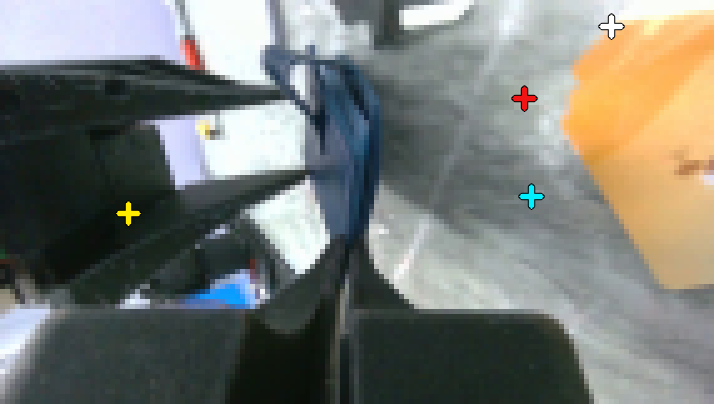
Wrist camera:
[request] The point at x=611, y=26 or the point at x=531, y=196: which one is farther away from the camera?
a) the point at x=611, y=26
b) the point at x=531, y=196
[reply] b) the point at x=531, y=196
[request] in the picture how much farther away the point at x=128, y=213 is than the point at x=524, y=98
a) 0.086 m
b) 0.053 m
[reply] b) 0.053 m
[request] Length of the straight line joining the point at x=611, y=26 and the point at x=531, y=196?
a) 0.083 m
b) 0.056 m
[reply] b) 0.056 m
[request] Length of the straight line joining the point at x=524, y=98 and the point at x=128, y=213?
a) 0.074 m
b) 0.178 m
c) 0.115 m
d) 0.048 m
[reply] b) 0.178 m
